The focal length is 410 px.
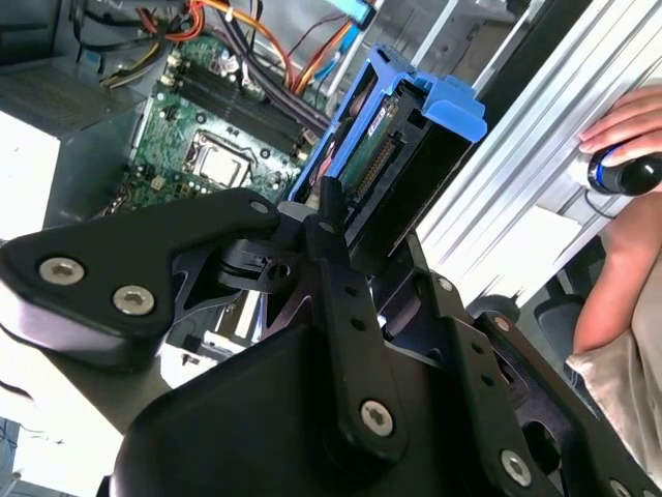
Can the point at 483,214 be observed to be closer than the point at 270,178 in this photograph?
No

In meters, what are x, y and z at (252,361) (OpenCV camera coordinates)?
(-0.014, 0.020, 0.072)

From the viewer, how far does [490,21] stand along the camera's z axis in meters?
0.348

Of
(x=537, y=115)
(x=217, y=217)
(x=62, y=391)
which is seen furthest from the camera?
(x=537, y=115)

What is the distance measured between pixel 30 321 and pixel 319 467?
4.9 cm

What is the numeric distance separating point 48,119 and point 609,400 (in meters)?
0.724

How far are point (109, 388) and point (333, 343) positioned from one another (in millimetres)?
38

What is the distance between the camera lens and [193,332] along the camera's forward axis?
405mm

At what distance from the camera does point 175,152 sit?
445 millimetres

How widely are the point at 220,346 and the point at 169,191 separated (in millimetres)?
186

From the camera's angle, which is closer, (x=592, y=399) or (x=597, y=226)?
(x=597, y=226)

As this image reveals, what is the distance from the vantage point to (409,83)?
5.18 inches

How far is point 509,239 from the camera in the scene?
501 millimetres

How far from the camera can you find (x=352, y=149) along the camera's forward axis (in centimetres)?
15.6

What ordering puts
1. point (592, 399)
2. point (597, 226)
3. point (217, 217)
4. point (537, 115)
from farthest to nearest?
point (592, 399) → point (597, 226) → point (537, 115) → point (217, 217)

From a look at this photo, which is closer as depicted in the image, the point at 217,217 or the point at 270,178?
the point at 217,217

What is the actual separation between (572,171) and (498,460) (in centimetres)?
47.2

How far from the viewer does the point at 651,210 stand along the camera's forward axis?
0.547 metres

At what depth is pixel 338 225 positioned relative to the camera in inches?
4.99

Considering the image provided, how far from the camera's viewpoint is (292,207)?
0.430 feet

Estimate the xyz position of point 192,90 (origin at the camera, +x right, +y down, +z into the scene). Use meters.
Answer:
(-0.137, -0.155, 0.406)

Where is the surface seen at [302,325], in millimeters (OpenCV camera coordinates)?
(-6, 17, 86)

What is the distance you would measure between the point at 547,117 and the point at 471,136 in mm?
379
